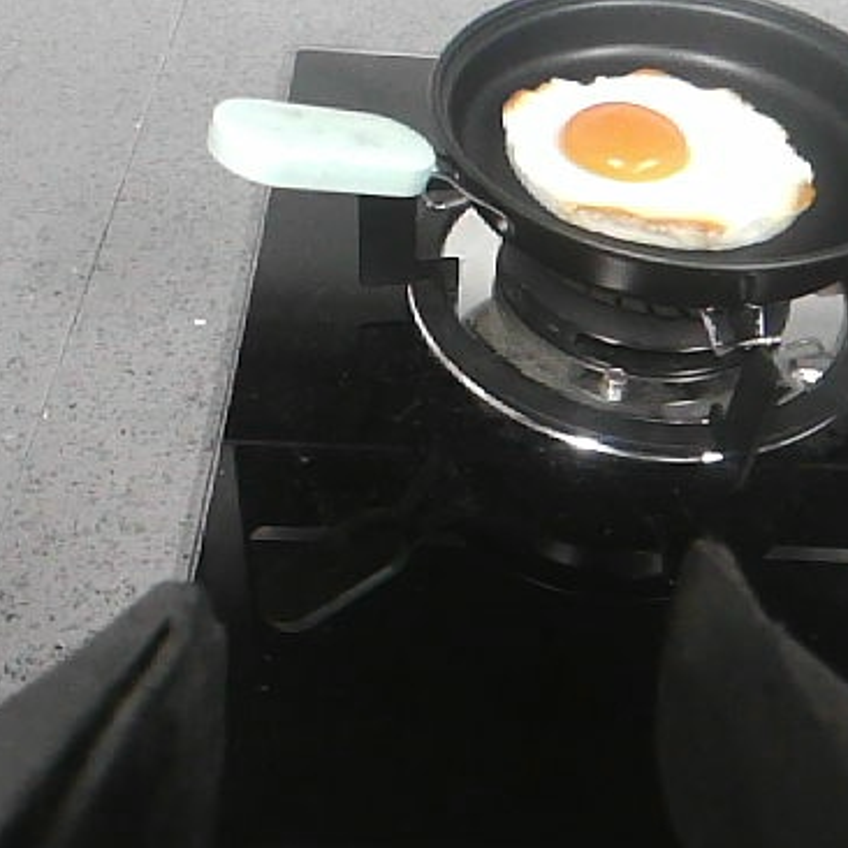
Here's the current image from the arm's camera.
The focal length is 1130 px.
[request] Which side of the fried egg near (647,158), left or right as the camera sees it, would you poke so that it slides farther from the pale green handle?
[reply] left
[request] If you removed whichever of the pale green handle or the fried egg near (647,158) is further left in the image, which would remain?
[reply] the fried egg
